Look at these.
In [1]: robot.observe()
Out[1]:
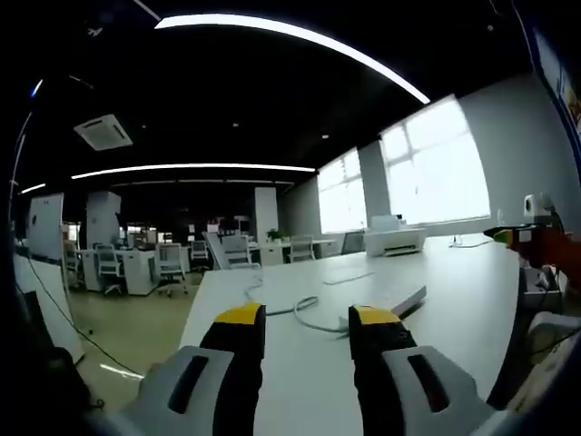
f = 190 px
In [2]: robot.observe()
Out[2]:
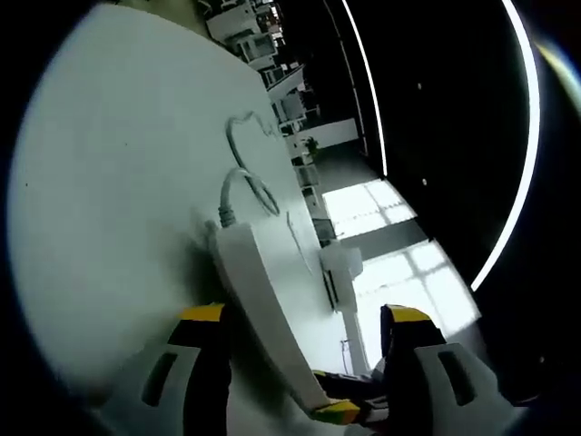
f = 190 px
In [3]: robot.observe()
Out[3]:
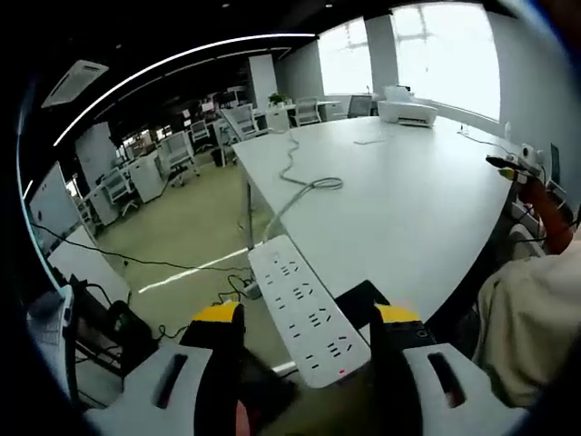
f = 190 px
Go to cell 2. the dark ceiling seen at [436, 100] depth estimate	189 cm.
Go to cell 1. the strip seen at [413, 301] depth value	32 cm.
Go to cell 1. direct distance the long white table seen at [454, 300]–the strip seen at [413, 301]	11 cm.
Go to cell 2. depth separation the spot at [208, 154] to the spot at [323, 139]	525 cm.
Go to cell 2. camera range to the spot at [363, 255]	306 cm.
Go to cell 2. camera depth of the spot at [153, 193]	9 cm.
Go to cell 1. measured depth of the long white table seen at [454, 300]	29 cm.
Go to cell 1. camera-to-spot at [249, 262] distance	298 cm.
